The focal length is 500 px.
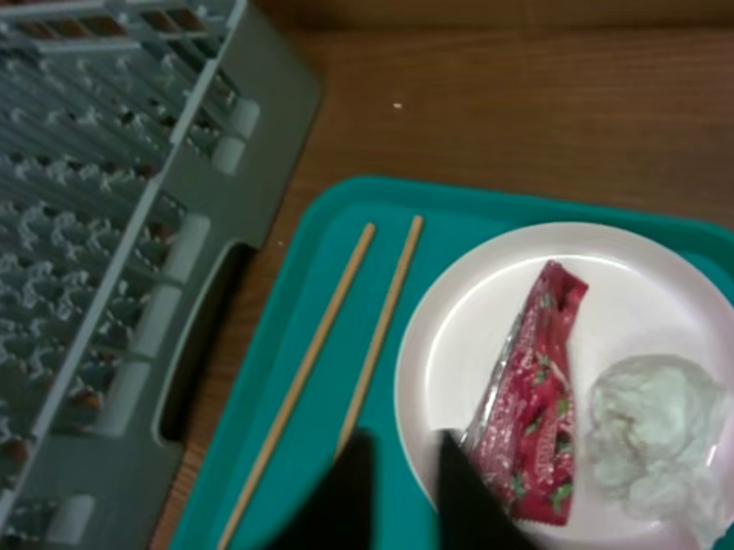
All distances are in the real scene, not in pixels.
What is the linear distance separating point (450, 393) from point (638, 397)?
101 millimetres

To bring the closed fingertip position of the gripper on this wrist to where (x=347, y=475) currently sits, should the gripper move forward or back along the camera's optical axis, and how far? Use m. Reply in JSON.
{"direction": "back", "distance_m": 0.022}

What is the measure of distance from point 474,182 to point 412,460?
0.19 meters

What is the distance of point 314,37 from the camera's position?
0.47 meters

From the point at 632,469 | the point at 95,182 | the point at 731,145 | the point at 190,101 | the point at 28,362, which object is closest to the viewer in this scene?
the point at 632,469

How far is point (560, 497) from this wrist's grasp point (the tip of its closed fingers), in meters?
0.19

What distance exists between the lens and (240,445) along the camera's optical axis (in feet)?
1.13

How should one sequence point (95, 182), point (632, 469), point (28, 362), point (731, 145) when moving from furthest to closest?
point (95, 182)
point (28, 362)
point (731, 145)
point (632, 469)

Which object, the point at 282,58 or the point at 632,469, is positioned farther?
the point at 282,58

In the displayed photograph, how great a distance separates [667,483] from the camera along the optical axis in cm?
23.0

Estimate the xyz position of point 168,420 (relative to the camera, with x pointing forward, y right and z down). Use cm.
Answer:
(36.0, -13.9, 10.3)

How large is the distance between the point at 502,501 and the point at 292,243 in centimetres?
22.3

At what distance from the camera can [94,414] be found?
1.026 ft

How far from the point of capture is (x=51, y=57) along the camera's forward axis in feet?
1.76

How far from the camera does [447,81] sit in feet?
1.27

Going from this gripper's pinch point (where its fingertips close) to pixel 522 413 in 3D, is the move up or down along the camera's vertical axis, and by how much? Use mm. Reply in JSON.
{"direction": "down", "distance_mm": 38}

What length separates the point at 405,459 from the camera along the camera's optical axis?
0.30 meters

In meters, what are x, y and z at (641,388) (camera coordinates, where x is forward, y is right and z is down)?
(0.242, 0.140, 0.058)

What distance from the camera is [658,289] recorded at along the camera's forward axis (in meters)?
0.26

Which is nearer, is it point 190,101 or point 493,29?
point 190,101

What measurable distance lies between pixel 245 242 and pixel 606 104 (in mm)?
278

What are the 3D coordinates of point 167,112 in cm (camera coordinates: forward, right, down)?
(48.3, -18.8, -15.5)

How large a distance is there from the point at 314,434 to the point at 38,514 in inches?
6.24

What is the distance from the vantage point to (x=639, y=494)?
234 millimetres

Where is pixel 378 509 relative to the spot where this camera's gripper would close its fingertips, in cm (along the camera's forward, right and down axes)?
(19.8, 0.1, 10.4)

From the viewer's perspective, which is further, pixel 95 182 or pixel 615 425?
pixel 95 182

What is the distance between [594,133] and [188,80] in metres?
0.36
